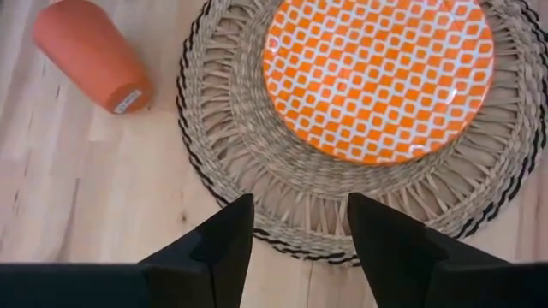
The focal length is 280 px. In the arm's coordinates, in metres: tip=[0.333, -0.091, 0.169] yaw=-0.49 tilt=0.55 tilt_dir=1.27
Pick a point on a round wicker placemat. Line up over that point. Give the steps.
Round wicker placemat: pixel (256, 184)
Where the gripper would land: (306, 208)
Gap right in the image: about -0.051 m
Gap up in the image: about 0.025 m
Image right, in the arm's axes = (cos(yaw), sin(yaw)) = (cos(-0.49), sin(-0.49)) = (0.882, -0.471)
Image up, in the arm's axes = (-sin(yaw), cos(yaw)) = (0.471, 0.882)
Move = gap right * image right + gap up * image up = -0.051 * (0.882, -0.471) + 0.025 * (0.471, 0.882) = (-0.033, 0.046) m
New position = tip + move = (0.333, -0.091) + (-0.033, 0.046) = (0.300, -0.045) m
Length of the move = sqrt((-0.033)^2 + 0.046^2) = 0.057 m
Already lined up (within 0.02 m)? 0.057 >= 0.02, so no
